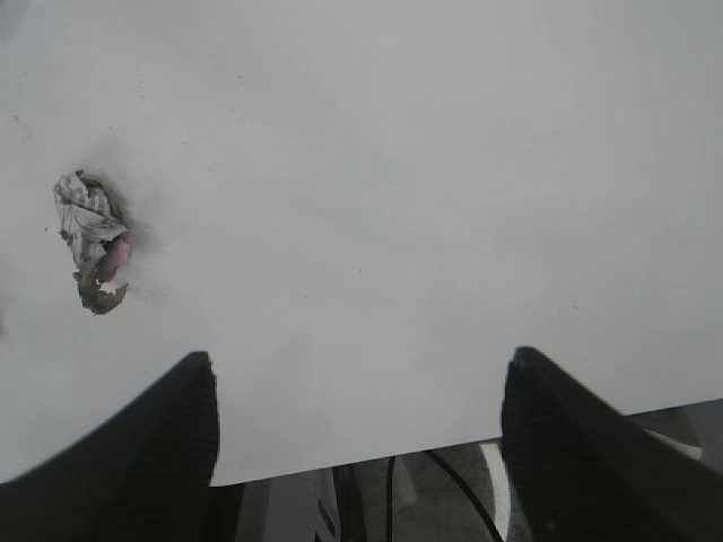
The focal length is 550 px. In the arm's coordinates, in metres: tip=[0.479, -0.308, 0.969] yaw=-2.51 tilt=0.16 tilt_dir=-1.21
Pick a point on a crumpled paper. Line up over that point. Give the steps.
Crumpled paper: at (90, 241)
Spot straight below the gripper: (337, 205)
Gap right in the image ≈ -0.120 m
Gap up in the image ≈ -0.013 m
Image right, in the arm's axes = (cos(yaw), sin(yaw)) = (cos(-2.51), sin(-2.51)) = (-0.807, -0.590)
Image up, in the arm's axes = (-sin(yaw), cos(yaw)) = (0.590, -0.807)
Move = gap right × image right + gap up × image up = -0.120 × (-0.807, -0.590) + (-0.013) × (0.590, -0.807) = (0.089, 0.081) m
Target = tip + move = (0.479, -0.308) + (0.089, 0.081) = (0.568, -0.227) m
Length of the move = √(0.089² + 0.081²) = 0.120 m
Lined up before moving (within 0.02 m)? 0.120 ≥ 0.02, so no
